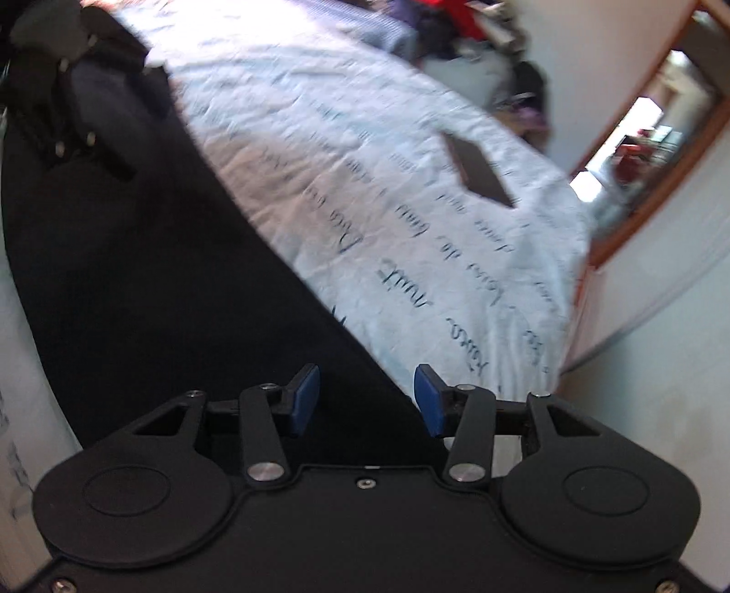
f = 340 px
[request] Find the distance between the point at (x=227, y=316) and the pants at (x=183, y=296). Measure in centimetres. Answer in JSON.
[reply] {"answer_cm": 2.9}
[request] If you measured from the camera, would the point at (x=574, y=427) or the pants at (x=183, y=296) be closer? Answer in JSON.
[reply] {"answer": "point at (x=574, y=427)"}
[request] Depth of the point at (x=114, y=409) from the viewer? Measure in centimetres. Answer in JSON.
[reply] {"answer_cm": 11.6}
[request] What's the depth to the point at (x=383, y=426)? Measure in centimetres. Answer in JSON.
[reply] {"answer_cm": 15.7}
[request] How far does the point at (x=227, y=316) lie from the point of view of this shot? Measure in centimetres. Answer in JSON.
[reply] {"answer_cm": 17.5}
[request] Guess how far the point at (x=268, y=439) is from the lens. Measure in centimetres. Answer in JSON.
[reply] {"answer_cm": 6.9}
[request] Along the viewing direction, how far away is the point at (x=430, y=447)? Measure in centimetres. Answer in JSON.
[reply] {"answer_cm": 15.4}
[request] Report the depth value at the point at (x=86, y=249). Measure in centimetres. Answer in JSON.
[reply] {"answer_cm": 15.9}
